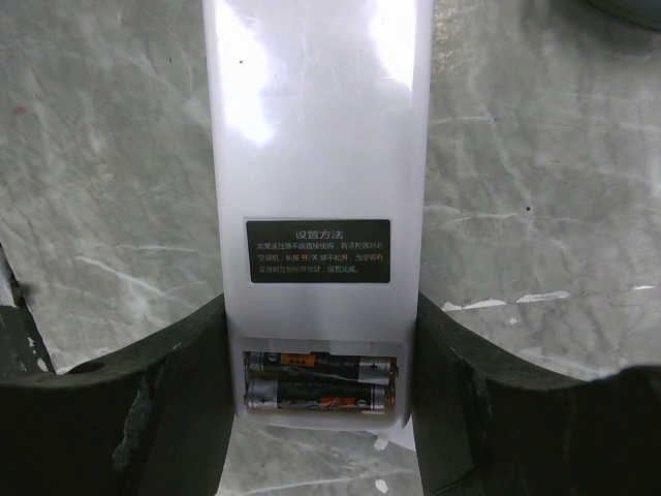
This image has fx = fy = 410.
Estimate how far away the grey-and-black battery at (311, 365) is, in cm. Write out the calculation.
Real size ≈ 4.1 cm
Edge pixels: (247, 360), (392, 372)
Size in the image = √((392 - 247)² + (372 - 360)²) = 145 px
Distance = focal length · real size / size in the image = 410 · 4.1 / 145 = 11.6 cm
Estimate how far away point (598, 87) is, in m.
0.125
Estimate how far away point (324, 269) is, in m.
0.106
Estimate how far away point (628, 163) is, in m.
0.131
